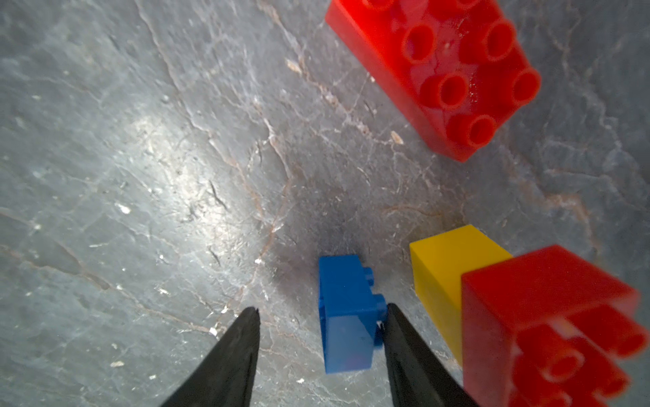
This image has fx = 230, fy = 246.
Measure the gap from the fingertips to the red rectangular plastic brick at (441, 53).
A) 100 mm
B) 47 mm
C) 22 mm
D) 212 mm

A)

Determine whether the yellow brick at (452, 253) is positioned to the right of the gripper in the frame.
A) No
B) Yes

B)

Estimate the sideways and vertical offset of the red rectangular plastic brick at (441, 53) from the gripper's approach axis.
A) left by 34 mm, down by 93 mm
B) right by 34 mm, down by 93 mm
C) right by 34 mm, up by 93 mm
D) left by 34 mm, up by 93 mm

C)

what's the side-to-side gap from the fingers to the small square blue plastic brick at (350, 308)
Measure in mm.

Right by 11 mm

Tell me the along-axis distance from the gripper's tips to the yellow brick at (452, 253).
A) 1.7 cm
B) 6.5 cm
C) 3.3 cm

A)

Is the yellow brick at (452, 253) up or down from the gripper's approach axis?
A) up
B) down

A)

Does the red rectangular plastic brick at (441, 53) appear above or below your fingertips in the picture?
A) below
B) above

B)

